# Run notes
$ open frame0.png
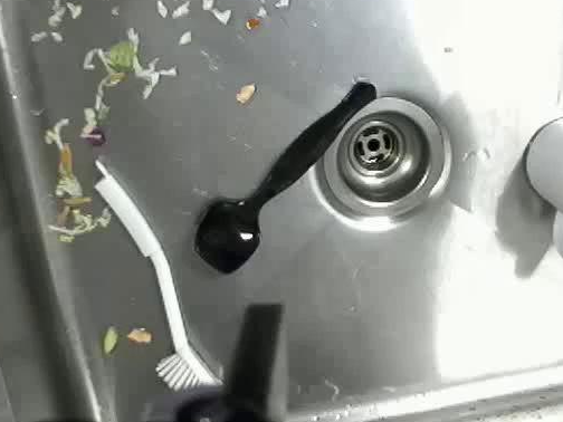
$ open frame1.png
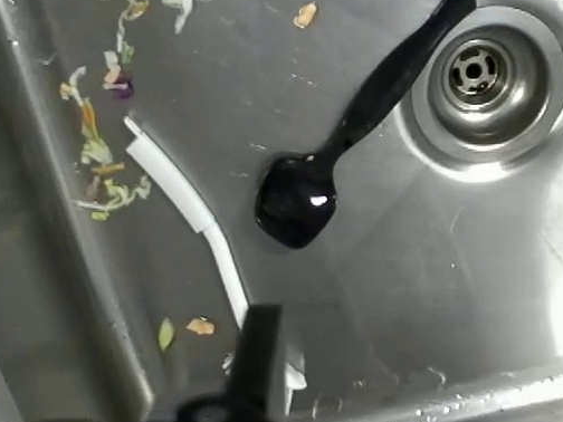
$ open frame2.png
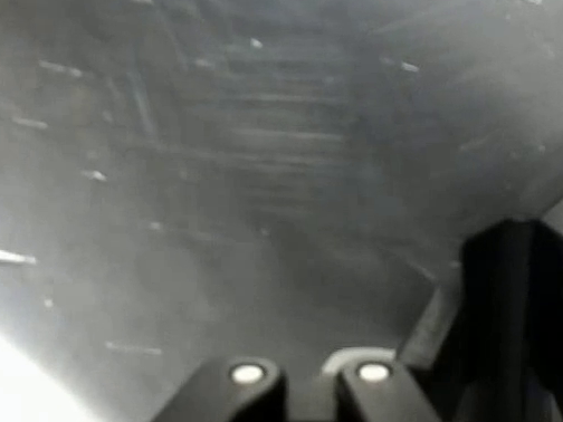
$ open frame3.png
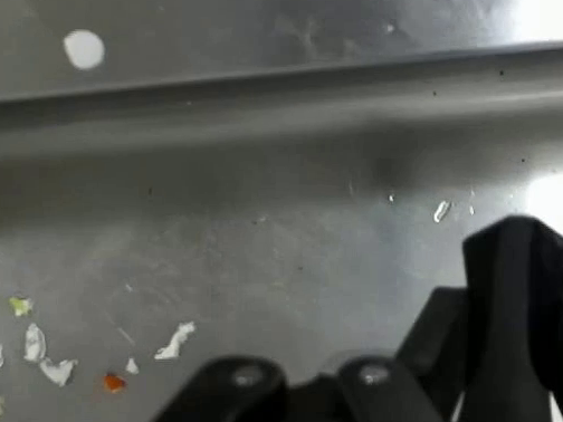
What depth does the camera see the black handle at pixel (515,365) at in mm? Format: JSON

{"answer_mm": 150}

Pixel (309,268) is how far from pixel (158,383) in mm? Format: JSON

{"answer_mm": 88}

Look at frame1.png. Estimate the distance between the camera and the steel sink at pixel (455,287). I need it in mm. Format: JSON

{"answer_mm": 630}

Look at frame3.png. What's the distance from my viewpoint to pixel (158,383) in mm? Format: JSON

{"answer_mm": 380}

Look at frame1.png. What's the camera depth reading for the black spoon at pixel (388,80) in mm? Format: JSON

{"answer_mm": 566}

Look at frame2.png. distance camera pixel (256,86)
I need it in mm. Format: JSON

{"answer_mm": 157}

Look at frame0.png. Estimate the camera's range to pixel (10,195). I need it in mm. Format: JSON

{"answer_mm": 676}

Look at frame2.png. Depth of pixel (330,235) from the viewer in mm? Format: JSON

{"answer_mm": 163}

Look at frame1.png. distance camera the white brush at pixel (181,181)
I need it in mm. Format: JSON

{"answer_mm": 587}

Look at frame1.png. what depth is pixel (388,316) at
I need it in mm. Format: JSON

{"answer_mm": 640}

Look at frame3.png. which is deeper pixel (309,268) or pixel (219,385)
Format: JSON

{"answer": "pixel (309,268)"}

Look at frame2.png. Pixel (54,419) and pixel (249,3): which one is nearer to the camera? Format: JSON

{"answer": "pixel (249,3)"}

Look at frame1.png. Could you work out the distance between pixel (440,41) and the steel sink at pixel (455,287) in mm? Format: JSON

{"answer_mm": 192}

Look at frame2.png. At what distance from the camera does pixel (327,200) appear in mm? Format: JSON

{"answer_mm": 162}

